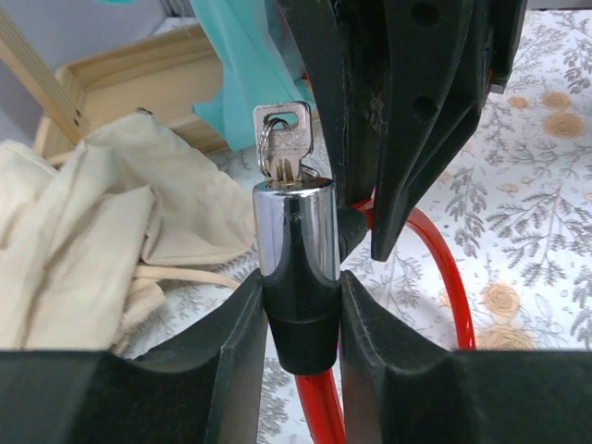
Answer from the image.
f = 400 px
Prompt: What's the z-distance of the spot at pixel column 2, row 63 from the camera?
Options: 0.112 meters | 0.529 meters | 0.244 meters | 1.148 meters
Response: 0.529 meters

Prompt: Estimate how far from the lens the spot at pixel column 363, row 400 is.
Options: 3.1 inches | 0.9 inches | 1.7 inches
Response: 3.1 inches

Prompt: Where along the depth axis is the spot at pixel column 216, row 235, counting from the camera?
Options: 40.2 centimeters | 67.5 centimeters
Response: 40.2 centimeters

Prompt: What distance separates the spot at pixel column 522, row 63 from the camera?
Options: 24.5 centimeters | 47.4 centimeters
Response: 47.4 centimeters

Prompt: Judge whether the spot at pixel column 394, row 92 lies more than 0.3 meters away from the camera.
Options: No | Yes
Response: No

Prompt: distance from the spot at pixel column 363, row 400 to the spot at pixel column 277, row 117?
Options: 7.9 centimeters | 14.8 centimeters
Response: 7.9 centimeters

